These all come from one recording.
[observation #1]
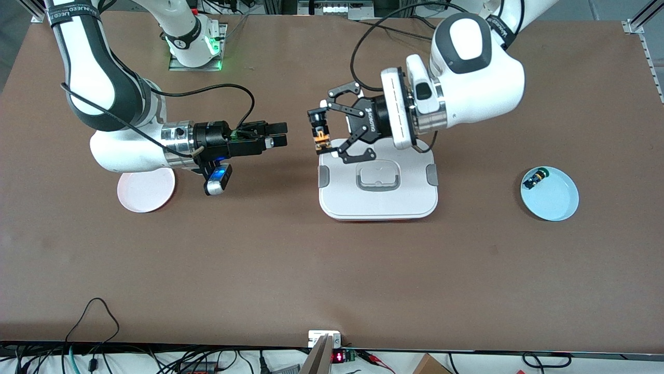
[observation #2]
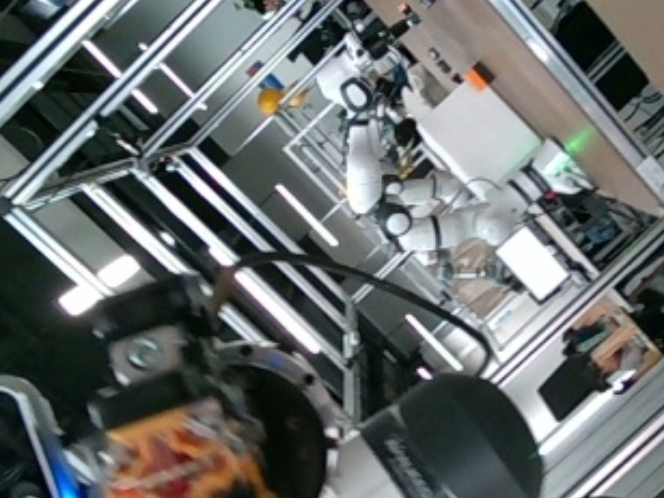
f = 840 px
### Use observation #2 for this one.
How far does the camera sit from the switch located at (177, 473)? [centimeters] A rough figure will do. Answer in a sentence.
The camera is 32cm from the switch located at (177, 473).

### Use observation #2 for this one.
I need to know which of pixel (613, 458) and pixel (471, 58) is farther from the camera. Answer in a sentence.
I'd go with pixel (471, 58).

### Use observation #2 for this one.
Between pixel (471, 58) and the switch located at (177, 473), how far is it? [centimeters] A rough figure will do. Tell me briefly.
251cm

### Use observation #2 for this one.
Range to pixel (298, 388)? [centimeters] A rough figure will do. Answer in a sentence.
Its depth is about 37cm.

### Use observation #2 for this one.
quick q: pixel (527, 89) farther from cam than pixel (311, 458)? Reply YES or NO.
YES

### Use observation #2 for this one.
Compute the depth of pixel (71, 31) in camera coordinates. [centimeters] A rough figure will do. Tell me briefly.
Depth: 132cm.

